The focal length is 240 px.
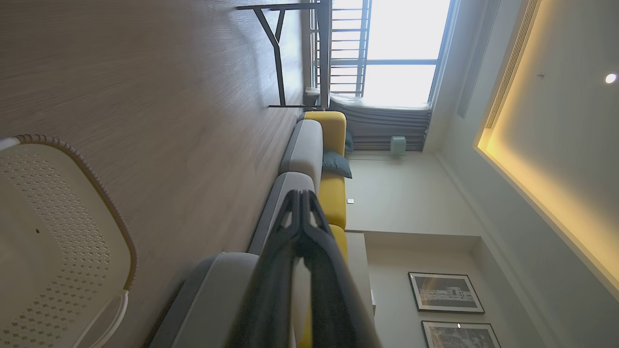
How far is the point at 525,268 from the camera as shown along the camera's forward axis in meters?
1.797

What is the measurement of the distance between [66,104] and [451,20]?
3.506 m

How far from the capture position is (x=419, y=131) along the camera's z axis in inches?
134.51

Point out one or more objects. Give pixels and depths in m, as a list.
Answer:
- basket [73, 159]: 0.313 m

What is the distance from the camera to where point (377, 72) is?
10.754 ft

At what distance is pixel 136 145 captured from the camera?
592 millimetres

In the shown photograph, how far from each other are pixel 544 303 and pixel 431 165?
6.356ft

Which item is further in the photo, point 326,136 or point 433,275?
point 326,136

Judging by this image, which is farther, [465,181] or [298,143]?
[465,181]

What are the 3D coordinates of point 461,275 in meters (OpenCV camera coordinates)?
(1.416, 1.015, 2.134)

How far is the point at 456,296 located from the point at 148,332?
2275 millimetres

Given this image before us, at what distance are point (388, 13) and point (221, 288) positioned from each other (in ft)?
11.132

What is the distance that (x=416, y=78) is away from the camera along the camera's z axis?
3.232m

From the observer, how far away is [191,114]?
2.694 ft

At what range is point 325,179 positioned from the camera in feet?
8.707

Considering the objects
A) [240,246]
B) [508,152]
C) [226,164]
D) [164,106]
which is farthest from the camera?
[508,152]

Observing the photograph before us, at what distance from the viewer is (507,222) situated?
2060 mm

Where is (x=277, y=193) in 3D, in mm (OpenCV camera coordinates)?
(-209, 192, 1657)
